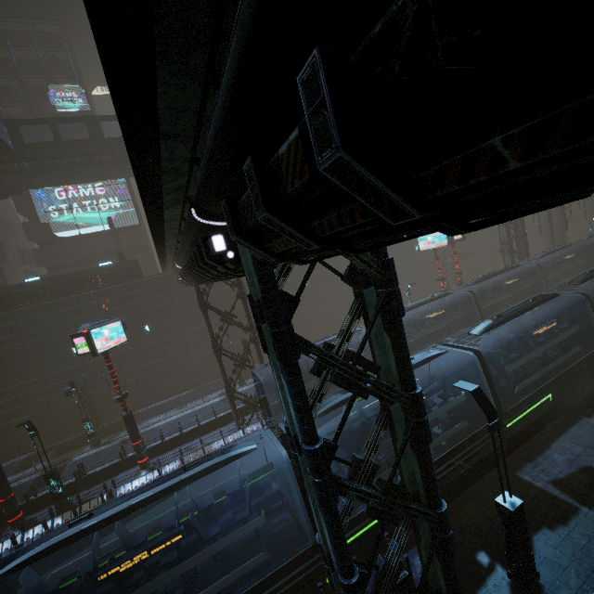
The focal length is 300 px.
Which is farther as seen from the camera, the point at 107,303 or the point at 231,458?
the point at 107,303

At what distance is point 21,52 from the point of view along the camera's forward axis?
33.8 metres

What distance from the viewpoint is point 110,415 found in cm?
2772

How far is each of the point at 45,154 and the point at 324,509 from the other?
1350 inches

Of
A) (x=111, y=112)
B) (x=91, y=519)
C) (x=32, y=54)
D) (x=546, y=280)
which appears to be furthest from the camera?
(x=111, y=112)

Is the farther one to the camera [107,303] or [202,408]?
[107,303]

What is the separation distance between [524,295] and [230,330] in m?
27.9

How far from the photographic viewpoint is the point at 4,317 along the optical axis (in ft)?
80.1

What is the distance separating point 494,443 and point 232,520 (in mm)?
7681

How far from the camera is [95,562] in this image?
25.8ft

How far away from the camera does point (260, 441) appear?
59.5ft

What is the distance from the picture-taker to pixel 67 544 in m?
7.08

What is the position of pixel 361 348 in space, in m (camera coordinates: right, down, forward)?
(1.32, 1.06, 6.09)

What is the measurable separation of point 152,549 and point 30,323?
2655cm

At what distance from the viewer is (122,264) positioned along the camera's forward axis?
28531 millimetres

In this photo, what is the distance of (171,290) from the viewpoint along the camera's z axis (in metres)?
29.4

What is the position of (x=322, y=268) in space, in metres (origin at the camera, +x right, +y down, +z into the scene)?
(3.12, -3.46, 36.31)

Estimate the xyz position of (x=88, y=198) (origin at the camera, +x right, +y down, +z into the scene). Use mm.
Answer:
(-24730, -11732, 35250)

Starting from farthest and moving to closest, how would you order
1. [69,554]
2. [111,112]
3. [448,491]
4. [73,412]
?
[111,112], [73,412], [69,554], [448,491]

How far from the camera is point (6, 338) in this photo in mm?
24500

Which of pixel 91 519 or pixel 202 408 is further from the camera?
pixel 202 408

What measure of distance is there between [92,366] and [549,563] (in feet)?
104

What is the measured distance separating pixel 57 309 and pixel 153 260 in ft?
45.8
